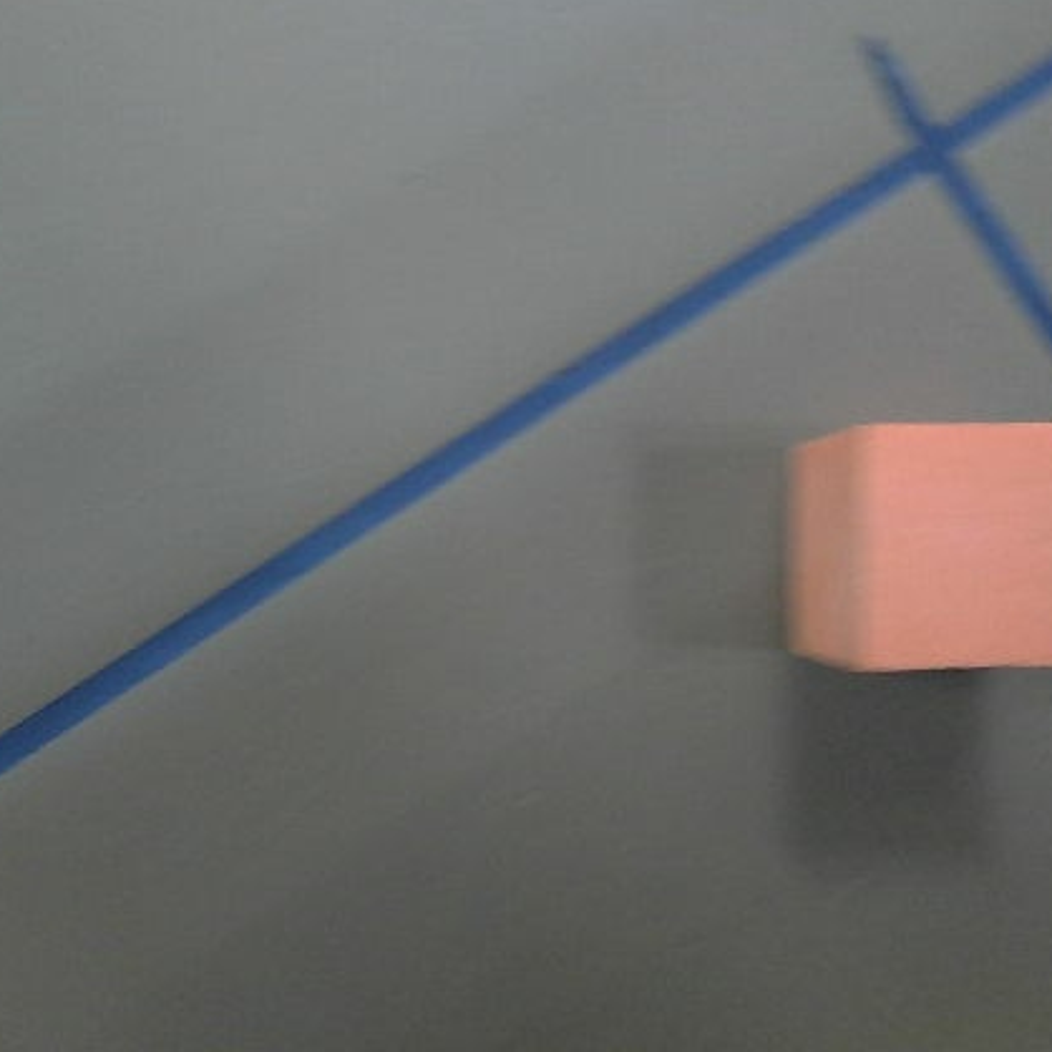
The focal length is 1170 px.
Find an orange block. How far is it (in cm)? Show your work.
Location: (942, 537)
Edges: (943, 424), (943, 668)
Apparent size = 668 - 424 = 244 px
Physical size: about 5.8 cm
Depth = focal length * physical size / apparent size = 1170 * 5.8 / 244 = 27.8 cm
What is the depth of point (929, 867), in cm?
32.0
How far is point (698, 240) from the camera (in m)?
0.329
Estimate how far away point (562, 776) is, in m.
0.317
